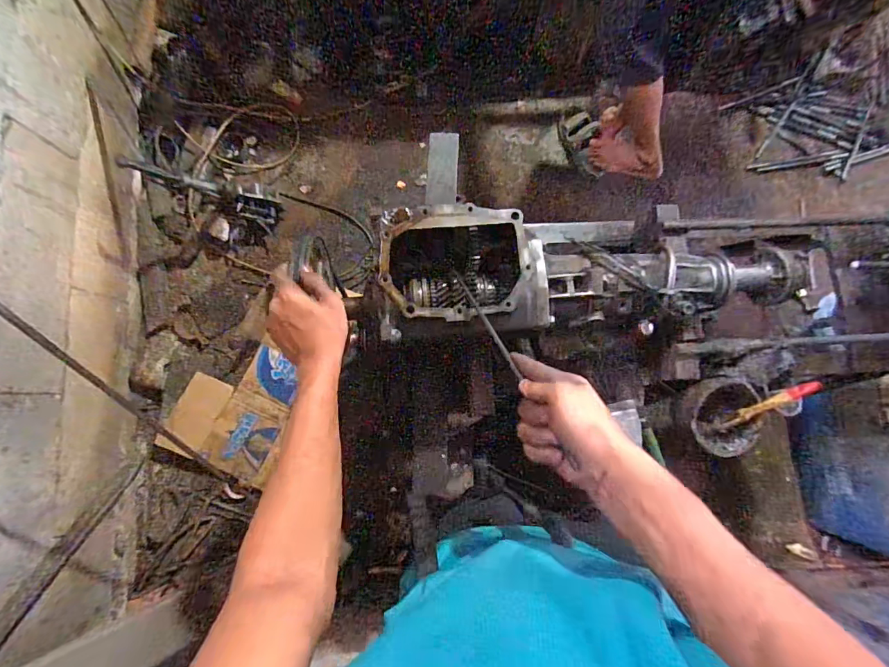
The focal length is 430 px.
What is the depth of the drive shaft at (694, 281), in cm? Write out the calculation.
Opposite edges: (548, 276), (810, 279)
True size across the view ~ 39.4 cm
Size in pixels = sqrt((810 - 548)**2 + (279 - 276)**2) = 262 px
Depth = focal length * true size / size in pixels = 430 * 39.4 / 262 = 64.7 cm
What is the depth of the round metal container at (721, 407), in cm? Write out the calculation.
Opposite edges: (677, 417), (763, 417)
True size across the view ~ 14.3 cm
Size in pixels = 763 - 677 = 86 px
Depth = focal length * true size / size in pixels = 430 * 14.3 / 86 = 71.5 cm
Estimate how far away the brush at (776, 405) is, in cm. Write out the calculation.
Opposite edges: (717, 428), (820, 382)
True size across the view ~ 17.7 cm
Size in pixels = sqrt((820 - 717)**2 + (428 - 382)**2) = 113 px
Depth = focal length * true size / size in pixels = 430 * 17.7 / 113 = 67.4 cm
